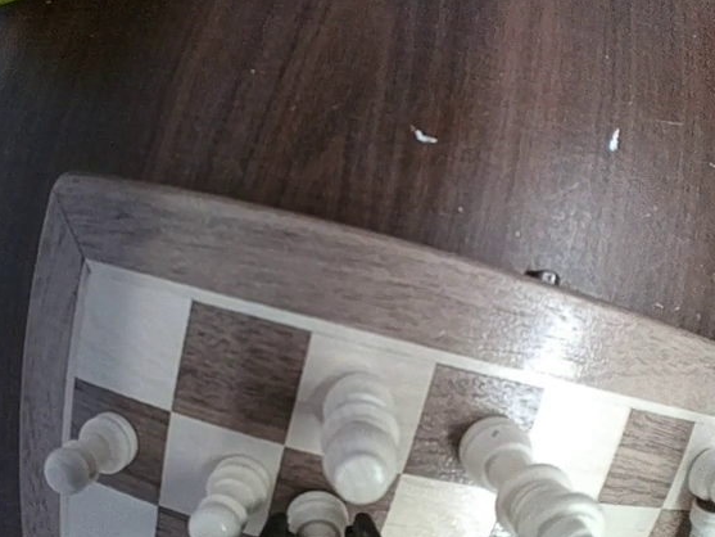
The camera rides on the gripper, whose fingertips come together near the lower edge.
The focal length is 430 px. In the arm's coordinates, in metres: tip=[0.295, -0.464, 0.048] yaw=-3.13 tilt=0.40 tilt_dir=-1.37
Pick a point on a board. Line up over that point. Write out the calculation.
Board: at (197, 315)
Going straight down, the gripper lands at: (321, 532)
Gap right in the image ≈ -0.030 m
Gap up in the image ≈ 0.051 m
Image right, in the arm's axes = (cos(yaw), sin(yaw)) = (cos(-3.13), sin(-3.13)) = (-1.000, -0.012)
Image up, in the arm's axes = (-sin(yaw), cos(yaw)) = (0.012, -1.000)
Move = gap right · image right + gap up · image up = -0.030 · (-1.000, -0.012) + 0.051 · (0.012, -1.000) = (0.031, -0.051) m
New position = tip + move = (0.295, -0.464) + (0.031, -0.051) = (0.326, -0.515) m
Length of the move = √(0.031² + (-0.051)²) = 0.060 m
Lined up to begin with (within 0.02 m)? 0.060 ≥ 0.02, so no
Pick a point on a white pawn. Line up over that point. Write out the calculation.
White pawn: at (105, 446)
Going straight down, the gripper lands at: (321, 532)
Gap right in the image ≈ -0.054 m
Gap up in the image ≈ 0.018 m
Image right, in the arm's axes = (cos(yaw), sin(yaw)) = (cos(-3.13), sin(-3.13)) = (-1.000, -0.012)
Image up, in the arm's axes = (-sin(yaw), cos(yaw)) = (0.012, -1.000)
Move = gap right · image right + gap up · image up = -0.054 · (-1.000, -0.012) + 0.018 · (0.012, -1.000) = (0.054, -0.017) m
New position = tip + move = (0.295, -0.464) + (0.054, -0.017) = (0.349, -0.481) m
Length of the move = √(0.054² + (-0.017)²) = 0.057 m
Lined up to begin with (within 0.02 m)? 0.057 ≥ 0.02, so no
